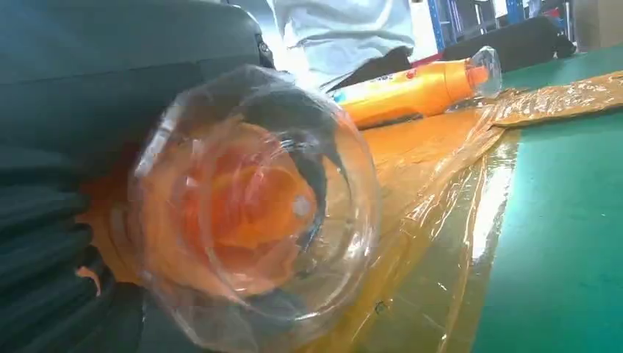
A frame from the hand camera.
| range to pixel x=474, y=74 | 38.4 cm |
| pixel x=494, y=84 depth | 38.4 cm |
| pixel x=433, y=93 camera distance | 40.8 cm |
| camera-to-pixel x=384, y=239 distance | 15.5 cm |
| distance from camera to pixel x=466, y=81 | 38.7 cm |
